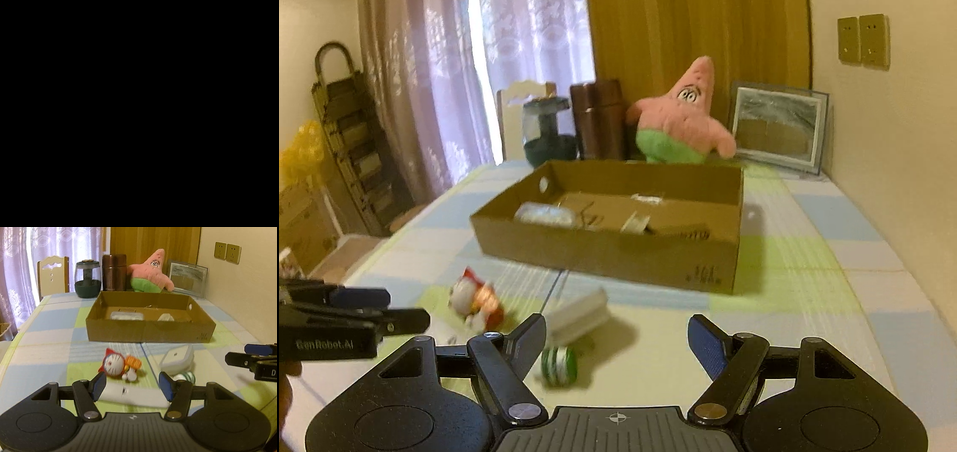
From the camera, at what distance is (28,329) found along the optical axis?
1.168 ft

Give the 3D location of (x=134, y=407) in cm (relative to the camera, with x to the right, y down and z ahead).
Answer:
(-0.5, 11.2, 21.5)

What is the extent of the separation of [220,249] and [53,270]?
1.261 m

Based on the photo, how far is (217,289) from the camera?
60.0 centimetres

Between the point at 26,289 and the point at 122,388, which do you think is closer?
the point at 122,388

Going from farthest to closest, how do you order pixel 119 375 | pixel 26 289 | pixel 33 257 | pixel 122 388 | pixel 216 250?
1. pixel 26 289
2. pixel 33 257
3. pixel 216 250
4. pixel 119 375
5. pixel 122 388

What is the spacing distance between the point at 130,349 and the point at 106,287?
37.5 cm

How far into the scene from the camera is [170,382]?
4.29 inches

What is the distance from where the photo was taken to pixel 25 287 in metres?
1.111

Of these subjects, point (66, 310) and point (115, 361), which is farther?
point (66, 310)

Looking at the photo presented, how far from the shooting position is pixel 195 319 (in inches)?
18.08

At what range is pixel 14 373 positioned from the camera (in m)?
0.220

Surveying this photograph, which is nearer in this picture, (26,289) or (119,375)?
(119,375)

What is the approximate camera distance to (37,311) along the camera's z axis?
45.6cm

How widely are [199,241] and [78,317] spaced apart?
0.765m

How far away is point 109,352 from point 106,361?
23mm

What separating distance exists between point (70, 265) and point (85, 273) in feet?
3.135

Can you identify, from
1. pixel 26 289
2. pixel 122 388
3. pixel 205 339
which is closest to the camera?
pixel 122 388

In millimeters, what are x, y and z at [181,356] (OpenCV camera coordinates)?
(79, 32, 250)

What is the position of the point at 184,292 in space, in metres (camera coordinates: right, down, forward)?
(0.245, -0.248, 0.691)

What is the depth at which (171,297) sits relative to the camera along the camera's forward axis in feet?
1.647

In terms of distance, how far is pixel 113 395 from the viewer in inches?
8.46

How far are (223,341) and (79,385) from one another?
432 mm
